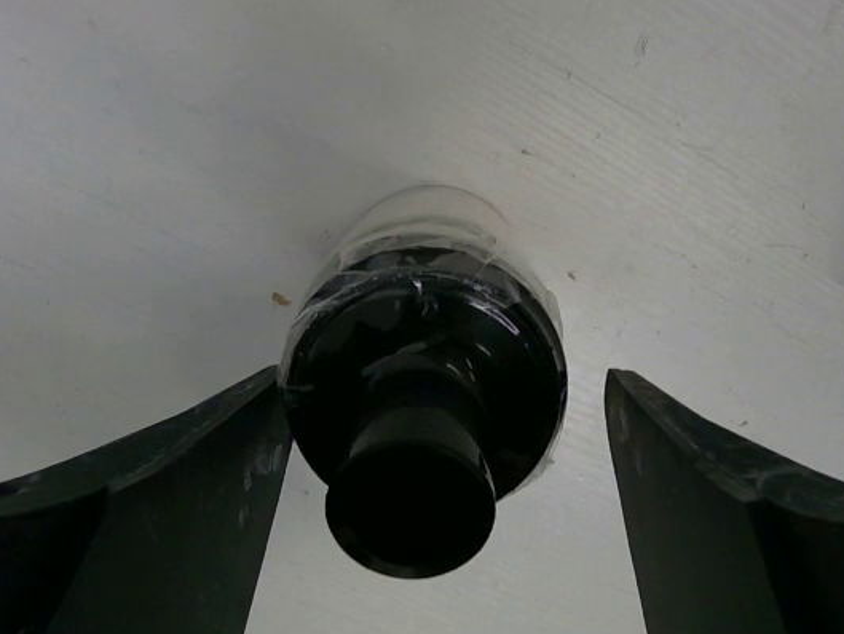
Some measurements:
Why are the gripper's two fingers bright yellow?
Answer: They aren't yellow; both fingers are dark, close to black.
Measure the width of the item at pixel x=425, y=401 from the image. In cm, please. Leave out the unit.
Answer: 5.8
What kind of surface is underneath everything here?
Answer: It is a plain whitish surface with small specks and faint scratches.
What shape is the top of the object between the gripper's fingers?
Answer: Round, like a flat disc
